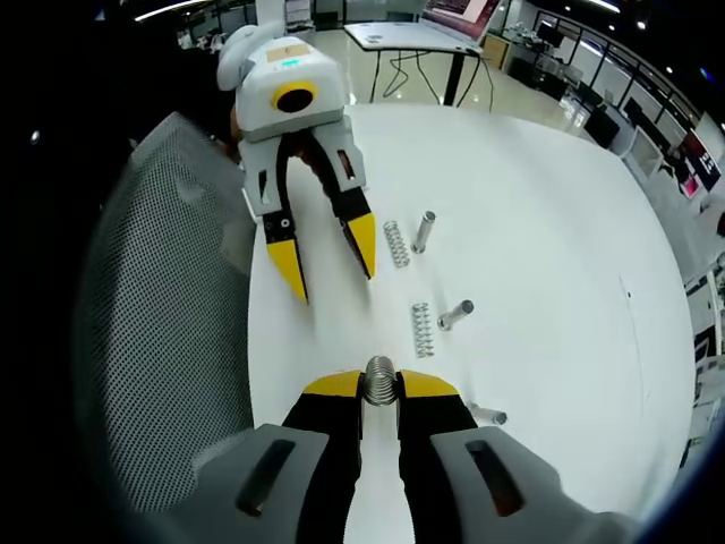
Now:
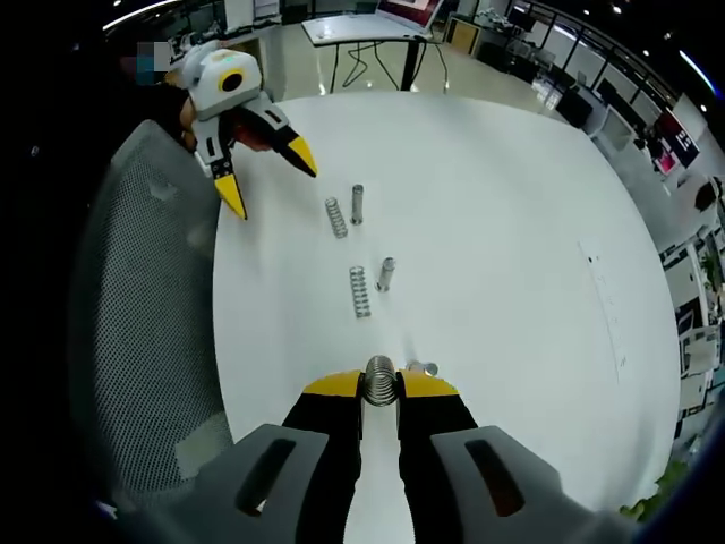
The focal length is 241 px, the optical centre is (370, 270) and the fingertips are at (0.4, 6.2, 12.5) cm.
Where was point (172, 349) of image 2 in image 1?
[199, 359]
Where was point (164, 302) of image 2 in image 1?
[190, 311]
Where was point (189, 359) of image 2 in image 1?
[218, 372]
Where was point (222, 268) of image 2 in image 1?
[261, 286]
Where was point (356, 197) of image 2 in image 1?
[425, 226]
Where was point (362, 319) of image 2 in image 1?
[424, 359]
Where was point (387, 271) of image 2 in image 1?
[462, 314]
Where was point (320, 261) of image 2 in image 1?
[377, 291]
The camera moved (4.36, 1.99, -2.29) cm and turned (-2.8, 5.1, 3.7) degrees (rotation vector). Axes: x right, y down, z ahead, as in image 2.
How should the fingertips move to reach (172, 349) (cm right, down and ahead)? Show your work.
Match in image 1: (199, 359)
Lens distortion: too large to triangulate
Depth ≈ 18.8 cm
Right of the camera ≈ -21.9 cm
Down from the camera ≈ 8.8 cm
From the fingertips = (right, down, depth) - fingertips = (-21.9, 8.8, 18.8) - (0.4, 6.2, 12.5) = (-22.3, 2.6, 6.3) cm
If I closed now, would that point be between the fingertips? no
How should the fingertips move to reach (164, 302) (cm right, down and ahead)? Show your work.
Match in image 1: (190, 311)
Lens distortion: too large to triangulate
Depth ≈ 19.5 cm
Right of the camera ≈ -23.2 cm
Down from the camera ≈ 3.6 cm
From the fingertips = (right, down, depth) - fingertips = (-23.2, 3.6, 19.5) - (0.4, 6.2, 12.5) = (-23.6, -2.6, 7.0) cm
If I closed now, would that point be between the fingertips? no
